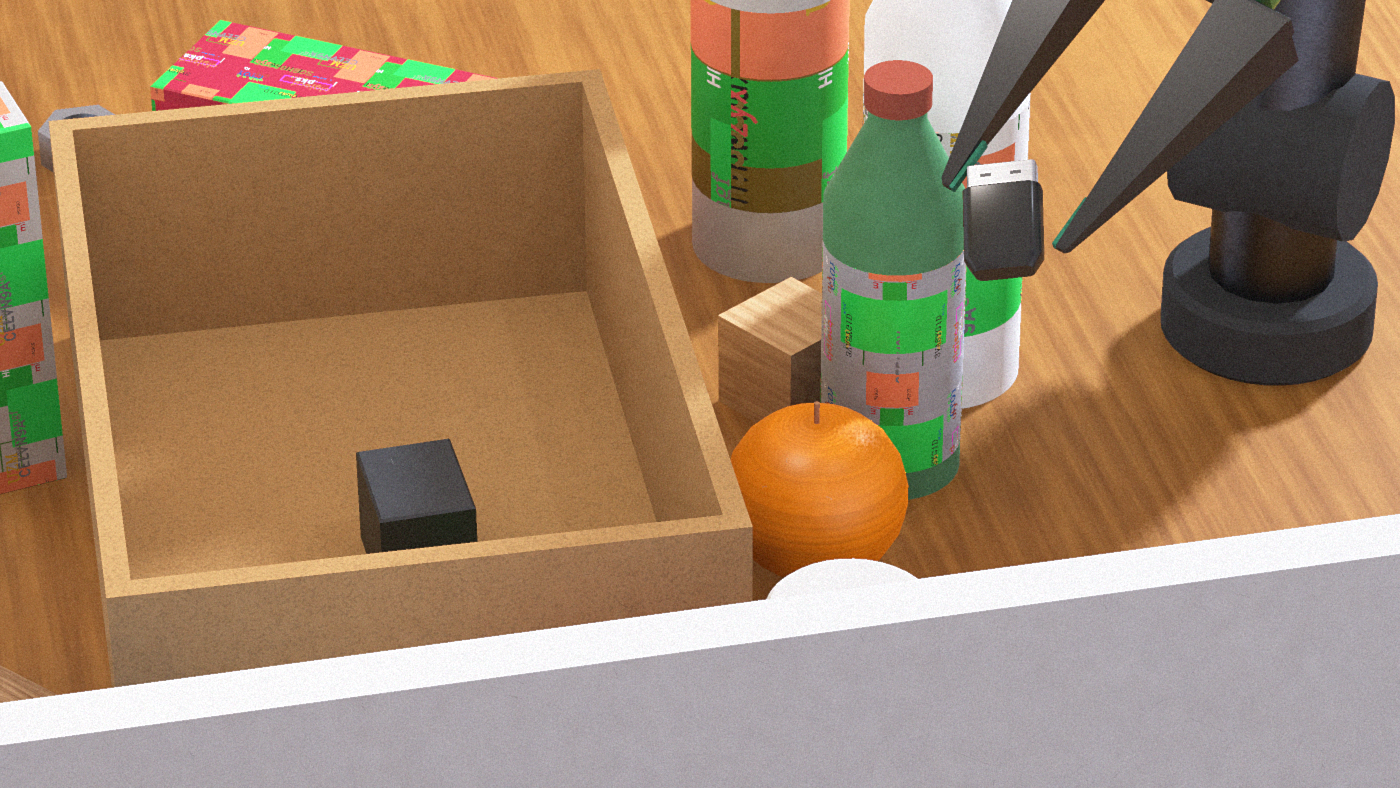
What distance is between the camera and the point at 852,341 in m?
1.96

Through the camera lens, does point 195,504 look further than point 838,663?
Yes

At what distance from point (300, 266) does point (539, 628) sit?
37.8 cm

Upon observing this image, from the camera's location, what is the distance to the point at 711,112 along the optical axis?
83.38 inches

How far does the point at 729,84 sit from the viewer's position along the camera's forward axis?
210.1 centimetres

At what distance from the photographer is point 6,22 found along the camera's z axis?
7.803 feet

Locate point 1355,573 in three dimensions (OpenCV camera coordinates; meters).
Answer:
(0.202, 0.055, 1.362)

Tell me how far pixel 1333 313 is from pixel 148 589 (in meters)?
0.62

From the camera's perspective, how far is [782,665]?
4.372 feet

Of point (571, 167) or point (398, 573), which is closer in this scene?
point (398, 573)

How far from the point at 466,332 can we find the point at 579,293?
6.4cm

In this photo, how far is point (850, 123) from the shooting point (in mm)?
2285

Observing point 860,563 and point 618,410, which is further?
point 618,410

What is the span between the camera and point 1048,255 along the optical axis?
2177mm

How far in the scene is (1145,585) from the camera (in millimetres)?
1348

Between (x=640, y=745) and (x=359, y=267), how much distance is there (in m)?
0.81

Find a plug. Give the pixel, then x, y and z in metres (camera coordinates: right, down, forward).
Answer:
(1003, 220), at (0.119, -0.068, 1.728)

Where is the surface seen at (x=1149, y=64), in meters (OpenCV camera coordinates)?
(0.238, -0.174, 2.335)
